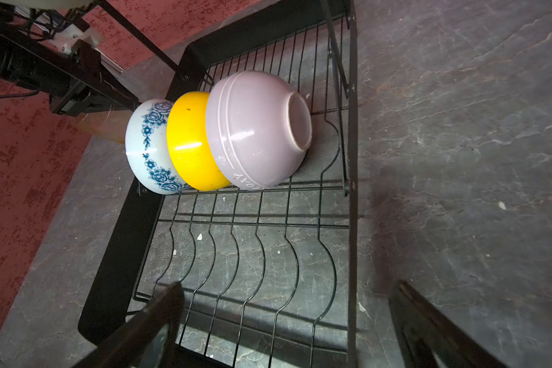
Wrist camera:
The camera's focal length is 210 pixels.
- To move the yellow bowl at (x=188, y=144) away from the middle of the image, do I slide it right or left?
(A) left (B) right
- A
- If the image were mirrored left to right before planning, on which side, right or left, would the yellow bowl at (x=188, y=144) appear?
(A) left (B) right
- B
